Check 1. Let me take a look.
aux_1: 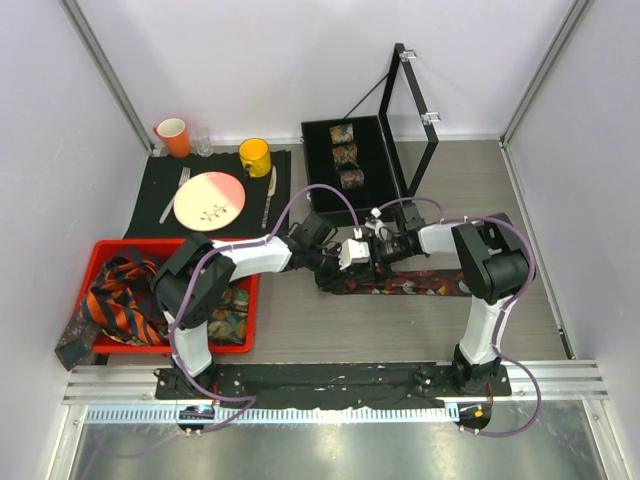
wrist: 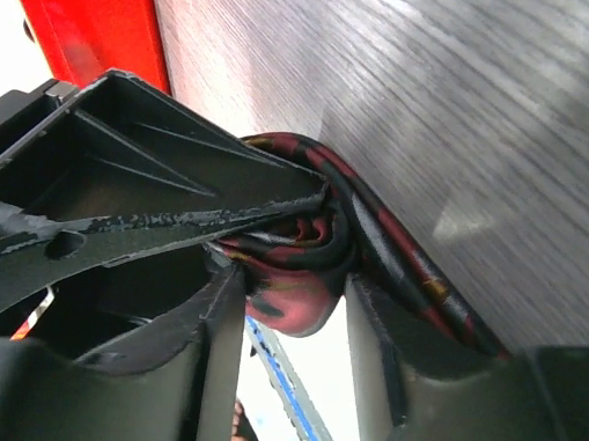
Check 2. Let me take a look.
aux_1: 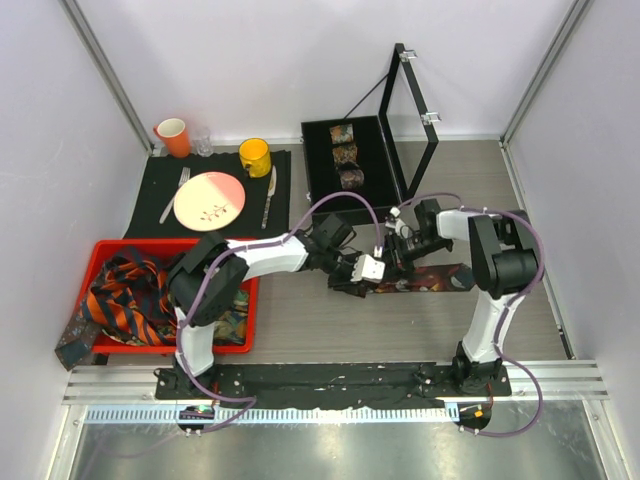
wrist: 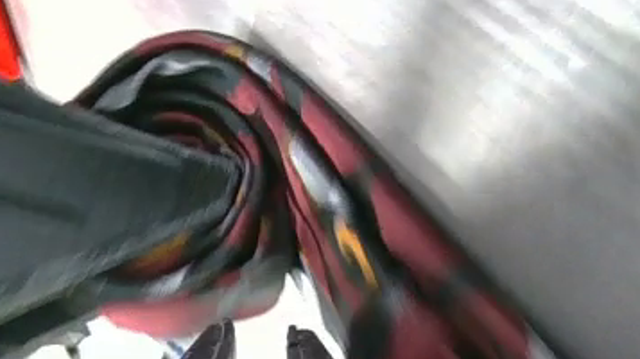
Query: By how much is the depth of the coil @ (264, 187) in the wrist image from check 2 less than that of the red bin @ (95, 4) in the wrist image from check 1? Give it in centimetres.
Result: 12.0 cm.
